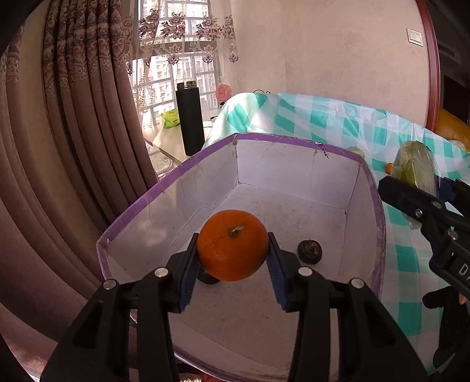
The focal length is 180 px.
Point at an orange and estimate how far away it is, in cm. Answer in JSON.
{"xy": [232, 240], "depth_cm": 9.3}
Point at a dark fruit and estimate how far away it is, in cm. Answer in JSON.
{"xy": [309, 249], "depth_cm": 23.0}
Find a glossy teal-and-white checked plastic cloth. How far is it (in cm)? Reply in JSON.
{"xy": [341, 124], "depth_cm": 48.1}
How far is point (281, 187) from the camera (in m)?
0.360
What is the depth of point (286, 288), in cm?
7.1
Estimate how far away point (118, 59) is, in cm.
42.9
